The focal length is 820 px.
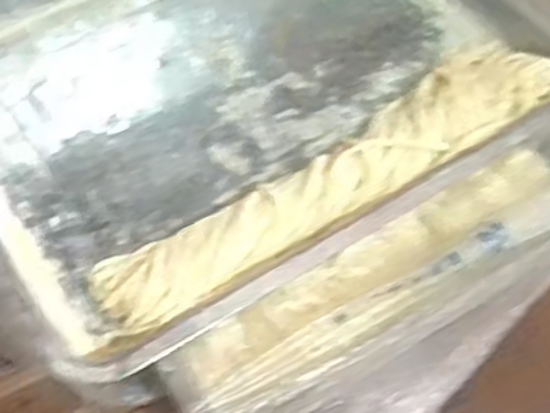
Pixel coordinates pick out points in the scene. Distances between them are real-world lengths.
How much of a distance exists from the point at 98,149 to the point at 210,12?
165mm

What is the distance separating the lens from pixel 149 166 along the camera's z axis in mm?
571

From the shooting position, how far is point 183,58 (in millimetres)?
632

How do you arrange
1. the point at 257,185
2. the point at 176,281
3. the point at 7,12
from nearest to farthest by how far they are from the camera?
1. the point at 176,281
2. the point at 257,185
3. the point at 7,12

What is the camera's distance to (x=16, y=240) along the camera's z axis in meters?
0.53

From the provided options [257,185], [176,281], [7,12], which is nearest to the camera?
[176,281]

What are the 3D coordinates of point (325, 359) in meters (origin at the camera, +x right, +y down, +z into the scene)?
(0.031, 0.095, 0.519)

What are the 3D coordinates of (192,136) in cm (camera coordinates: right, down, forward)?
(-6.0, -5.1, 58.8)

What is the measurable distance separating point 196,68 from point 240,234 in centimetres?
16.7

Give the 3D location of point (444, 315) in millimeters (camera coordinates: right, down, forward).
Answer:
(107, 69, 541)

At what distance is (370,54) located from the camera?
64.0 centimetres

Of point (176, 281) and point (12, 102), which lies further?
point (12, 102)

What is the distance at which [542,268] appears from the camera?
0.55 m

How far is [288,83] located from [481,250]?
0.19 metres

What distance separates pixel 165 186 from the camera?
1.846ft

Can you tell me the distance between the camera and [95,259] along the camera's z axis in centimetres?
53.6

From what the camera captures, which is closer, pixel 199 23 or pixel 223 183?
pixel 223 183

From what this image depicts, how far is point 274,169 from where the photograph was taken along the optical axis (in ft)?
1.88

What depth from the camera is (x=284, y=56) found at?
25.00 inches

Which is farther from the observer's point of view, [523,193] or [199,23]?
[199,23]

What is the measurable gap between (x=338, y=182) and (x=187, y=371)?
15.6cm

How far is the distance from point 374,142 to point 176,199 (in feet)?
0.46

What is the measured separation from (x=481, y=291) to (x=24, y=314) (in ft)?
0.95
